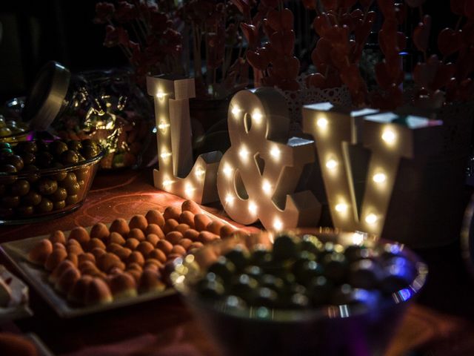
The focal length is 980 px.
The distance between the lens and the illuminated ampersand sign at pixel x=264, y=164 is 146.3 centimetres.
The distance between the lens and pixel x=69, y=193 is 154.4 centimetres.
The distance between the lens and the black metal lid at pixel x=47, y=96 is 179.1 centimetres.
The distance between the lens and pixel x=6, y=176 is 148.6 centimetres.
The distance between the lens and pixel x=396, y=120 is 122.2 centimetres.
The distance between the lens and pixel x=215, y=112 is 168.4 centimetres.
